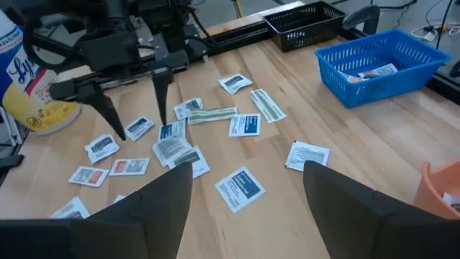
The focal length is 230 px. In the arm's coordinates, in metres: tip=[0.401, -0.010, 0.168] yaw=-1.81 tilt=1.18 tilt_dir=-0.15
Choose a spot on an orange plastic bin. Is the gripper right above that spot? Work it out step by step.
Orange plastic bin: at (440, 182)
Where the gripper would land: below the picture
Offset right in the picture ≈ 0.180 m
Offset up in the picture ≈ 0.070 m
Picture right, in the arm's axes = (cos(yaw), sin(yaw)) = (cos(-1.81), sin(-1.81)) = (-0.237, -0.972)
Picture up, in the arm's axes = (-sin(yaw), cos(yaw)) = (0.972, -0.237)
Move = offset right * picture right + offset up * picture up = 0.180 * (-0.237, -0.972) + 0.070 * (0.972, -0.237) = (0.025, -0.192) m
New position = tip + move = (0.401, -0.010) + (0.025, -0.192) = (0.426, -0.202) m
Distance to move = sqrt(0.025^2 + (-0.192)^2) = 0.194 m
Lined up (within 0.02 m)? 0.194 >= 0.02, so no
